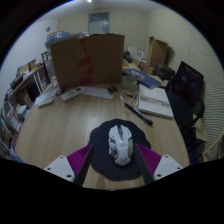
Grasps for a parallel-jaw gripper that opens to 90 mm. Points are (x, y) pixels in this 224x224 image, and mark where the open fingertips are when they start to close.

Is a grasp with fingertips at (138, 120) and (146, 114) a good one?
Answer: Yes

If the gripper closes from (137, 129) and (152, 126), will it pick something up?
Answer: No

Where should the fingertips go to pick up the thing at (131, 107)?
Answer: [[132, 116], [147, 115]]

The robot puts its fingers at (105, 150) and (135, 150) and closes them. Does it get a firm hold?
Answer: Yes

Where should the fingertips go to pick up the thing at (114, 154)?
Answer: [[105, 142], [134, 141]]

